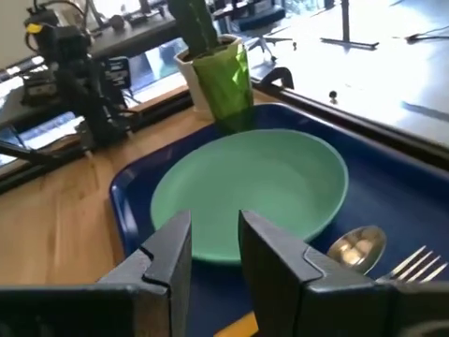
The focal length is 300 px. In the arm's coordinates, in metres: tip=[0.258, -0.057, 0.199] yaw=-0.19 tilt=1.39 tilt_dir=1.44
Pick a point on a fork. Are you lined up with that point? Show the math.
Fork: pixel (402, 271)
Where the gripper would land if lowered straight down: below the picture
Offset right in the picture ≈ 0.136 m
Offset up in the picture ≈ 0.110 m
Picture right, in the arm's axes = (cos(yaw), sin(yaw)) = (cos(-0.19), sin(-0.19)) = (0.982, -0.189)
Picture up, in the arm's axes = (-sin(yaw), cos(yaw)) = (0.189, 0.982)
Move = offset right * picture right + offset up * picture up = 0.136 * (0.982, -0.189) + 0.110 * (0.189, 0.982) = (0.154, 0.082) m
Goal = tip + move = (0.258, -0.057) + (0.154, 0.082) = (0.412, 0.025) m
Distance to move = sqrt(0.154^2 + 0.082^2) = 0.174 m
Lined up (within 0.02 m)? 0.174 >= 0.02, so no
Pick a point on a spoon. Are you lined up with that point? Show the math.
Spoon: pixel (356, 251)
Where the gripper would land if lowered straight down: below the picture
Offset right in the picture ≈ 0.100 m
Offset up in the picture ≈ 0.122 m
Picture right, in the arm's axes = (cos(yaw), sin(yaw)) = (cos(-0.19), sin(-0.19)) = (0.982, -0.189)
Picture up, in the arm's axes = (-sin(yaw), cos(yaw)) = (0.189, 0.982)
Move = offset right * picture right + offset up * picture up = 0.100 * (0.982, -0.189) + 0.122 * (0.189, 0.982) = (0.121, 0.101) m
Goal = tip + move = (0.258, -0.057) + (0.121, 0.101) = (0.379, 0.044) m
Distance to move = sqrt(0.121^2 + 0.101^2) = 0.158 m
Lined up (within 0.02 m)? 0.158 >= 0.02, so no
